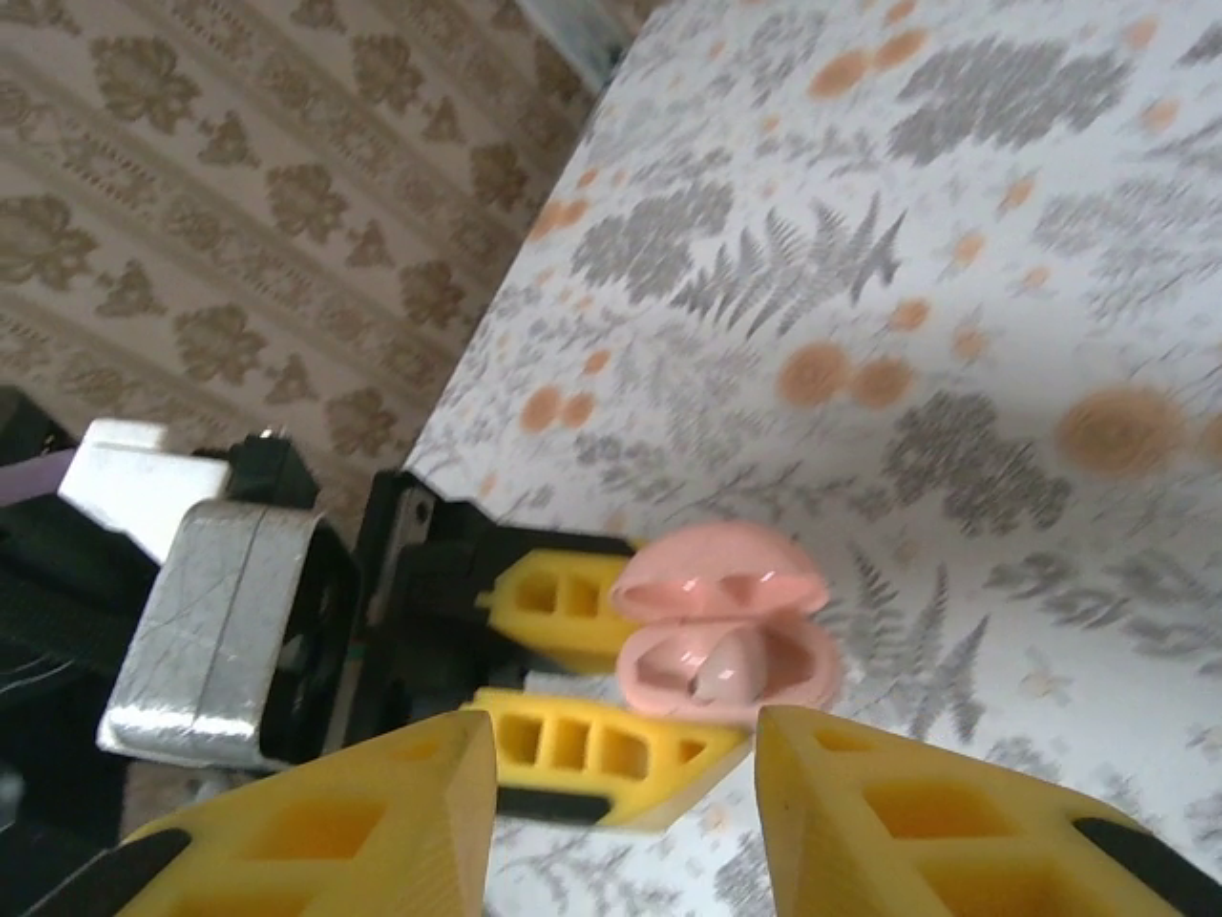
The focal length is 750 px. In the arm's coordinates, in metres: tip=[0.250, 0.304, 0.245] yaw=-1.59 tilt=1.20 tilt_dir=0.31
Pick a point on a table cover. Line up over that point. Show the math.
Table cover: at (863, 285)
Spot straight below the gripper: (1078, 896)
Offset right in the image ≈ -0.005 m
Offset up in the image ≈ 0.288 m
Image right, in the arm's axes = (cos(yaw), sin(yaw)) = (cos(-1.59), sin(-1.59)) = (-0.019, -1.000)
Image up, in the arm's axes = (-sin(yaw), cos(yaw)) = (1.000, -0.019)
Move = offset right × image right + offset up × image up = -0.005 × (-0.019, -1.000) + 0.288 × (1.000, -0.019) = (0.288, 0.000) m
New position = tip + move = (0.250, 0.304) + (0.288, 0.000) = (0.538, 0.304) m
Length of the move = √(0.288² + 0.000²) = 0.288 m
Already lined up (within 0.02 m)? 0.288 ≥ 0.02, so no
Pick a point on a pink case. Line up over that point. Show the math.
Pink case: at (722, 593)
Spot straight below the gripper: (1078, 896)
Offset right in the image ≈ -0.015 m
Offset up in the image ≈ 0.045 m
Image right, in the arm's axes = (cos(yaw), sin(yaw)) = (cos(-1.59), sin(-1.59)) = (-0.019, -1.000)
Image up, in the arm's axes = (-sin(yaw), cos(yaw)) = (1.000, -0.019)
Move = offset right × image right + offset up × image up = -0.015 × (-0.019, -1.000) + 0.045 × (1.000, -0.019) = (0.045, 0.014) m
New position = tip + move = (0.250, 0.304) + (0.045, 0.014) = (0.295, 0.318) m
Length of the move = √(0.045² + 0.014²) = 0.047 m
Already lined up (within 0.02 m)? 0.047 ≥ 0.02, so no
